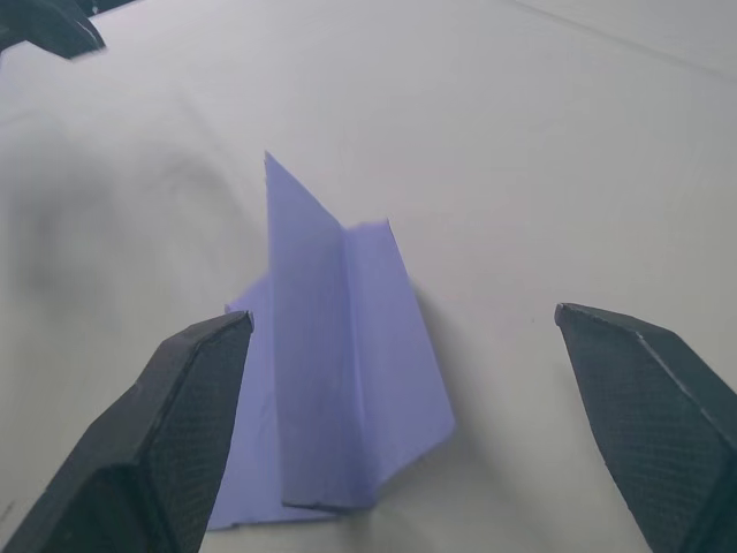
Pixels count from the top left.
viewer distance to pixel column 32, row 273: 22.0 cm.
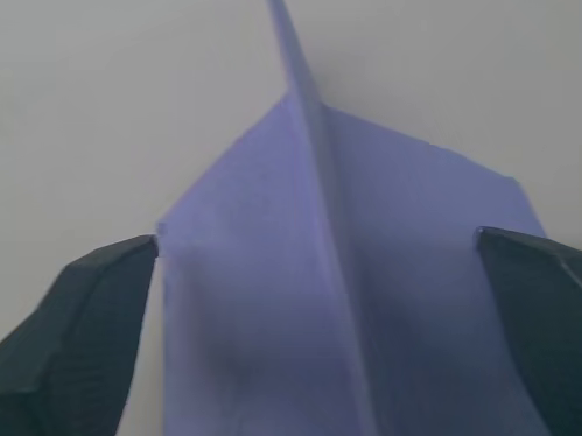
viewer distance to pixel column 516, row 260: 8.6 cm.
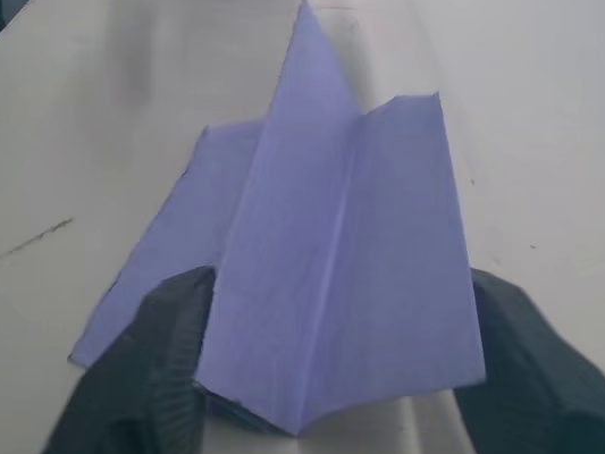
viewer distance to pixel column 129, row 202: 12.2 cm.
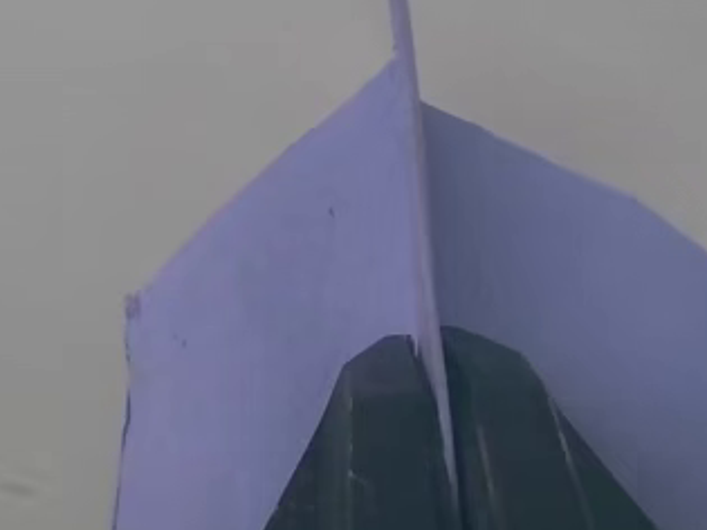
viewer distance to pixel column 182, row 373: 11.8 cm.
